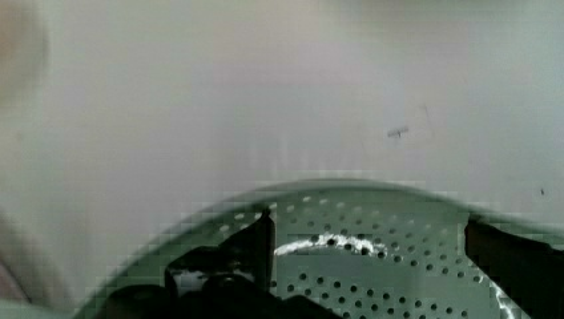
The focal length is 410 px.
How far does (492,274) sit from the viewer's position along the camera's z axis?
0.15m

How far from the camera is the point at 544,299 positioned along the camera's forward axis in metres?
0.12

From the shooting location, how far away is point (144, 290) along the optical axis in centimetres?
9.8

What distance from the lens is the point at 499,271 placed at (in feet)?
0.48

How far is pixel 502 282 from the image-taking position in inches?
5.75

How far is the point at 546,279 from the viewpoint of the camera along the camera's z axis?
0.393 feet

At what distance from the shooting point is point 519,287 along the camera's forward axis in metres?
0.13
